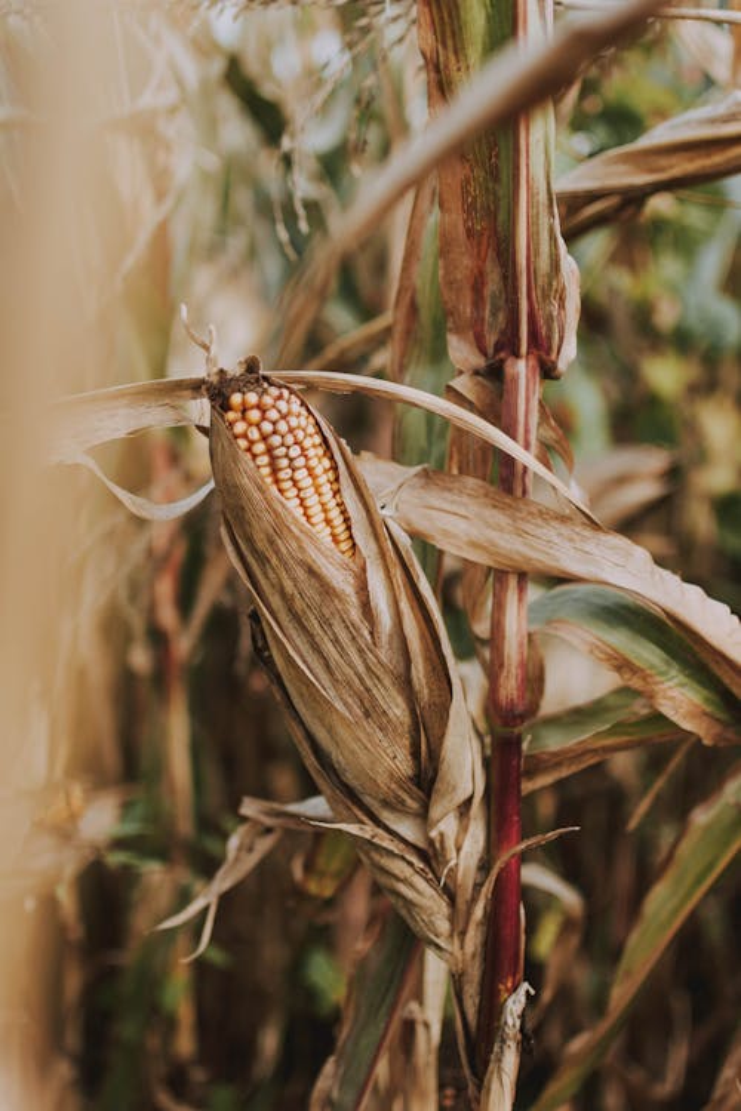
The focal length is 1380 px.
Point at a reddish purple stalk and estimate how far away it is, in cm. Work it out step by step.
Location: (506, 719)
Edges: (482, 1074), (529, 357)
Size in the image = √((529 - 482)² + (1074 - 357)²) = 719 px
Actual size ≈ 29.2 cm
Depth = focal length · actual size / size in the image = 1380 · 29.2 / 719 = 56.0 cm
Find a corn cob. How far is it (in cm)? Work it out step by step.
Location: (291, 456)
Edges: (248, 388), (353, 554)
Size in the image = √((353 - 248)² + (554 - 388)²) = 196 px
Actual size ≈ 7.2 cm
Depth = focal length · actual size / size in the image = 1380 · 7.2 / 196 = 50.7 cm
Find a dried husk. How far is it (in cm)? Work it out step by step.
Location: (362, 683)
Edges: (224, 376), (464, 923)
Size in the image = √((464 - 224)² + (923 - 376)²) = 597 px
Actual size ≈ 23.4 cm
Depth = focal length · actual size / size in the image = 1380 · 23.4 / 597 = 54.1 cm
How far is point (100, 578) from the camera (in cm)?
83.9
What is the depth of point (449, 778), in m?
0.543
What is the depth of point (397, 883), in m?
0.556
